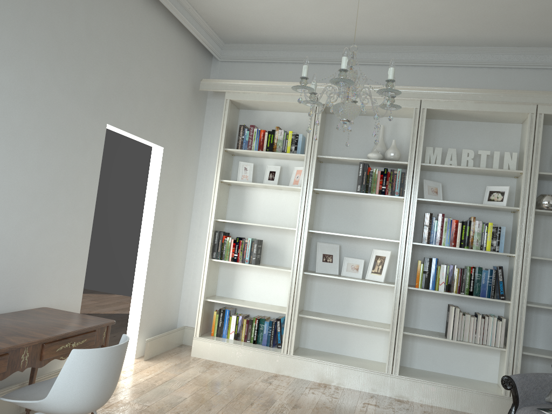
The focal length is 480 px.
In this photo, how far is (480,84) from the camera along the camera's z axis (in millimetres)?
4650

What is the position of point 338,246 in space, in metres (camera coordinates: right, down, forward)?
(0.63, 0.40, 4.79)

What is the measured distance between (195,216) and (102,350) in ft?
10.4

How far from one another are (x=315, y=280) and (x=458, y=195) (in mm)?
1631

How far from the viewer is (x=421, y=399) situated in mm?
4185

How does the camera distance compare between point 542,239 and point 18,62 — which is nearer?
point 18,62

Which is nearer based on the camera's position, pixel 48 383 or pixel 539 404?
pixel 48 383

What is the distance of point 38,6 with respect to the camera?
2.93 metres

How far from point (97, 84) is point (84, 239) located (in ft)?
3.79

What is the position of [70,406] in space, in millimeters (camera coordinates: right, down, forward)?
(-913, 889, 2127)

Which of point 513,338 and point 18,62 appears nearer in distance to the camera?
point 18,62

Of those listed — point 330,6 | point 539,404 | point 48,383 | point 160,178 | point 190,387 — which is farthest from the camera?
point 160,178

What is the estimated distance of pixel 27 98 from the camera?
9.58ft

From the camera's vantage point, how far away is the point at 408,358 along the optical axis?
4.61m

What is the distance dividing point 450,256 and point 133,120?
317cm

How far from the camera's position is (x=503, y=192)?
168 inches

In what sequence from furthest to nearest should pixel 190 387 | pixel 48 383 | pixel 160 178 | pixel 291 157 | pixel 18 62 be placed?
1. pixel 291 157
2. pixel 160 178
3. pixel 190 387
4. pixel 18 62
5. pixel 48 383

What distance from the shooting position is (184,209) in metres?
5.12

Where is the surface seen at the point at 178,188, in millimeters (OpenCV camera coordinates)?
(-1010, -192, 4933)

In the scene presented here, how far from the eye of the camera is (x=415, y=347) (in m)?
4.60

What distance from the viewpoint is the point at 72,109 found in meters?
3.31

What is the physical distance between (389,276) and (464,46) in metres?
2.35

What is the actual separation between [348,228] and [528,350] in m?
1.92
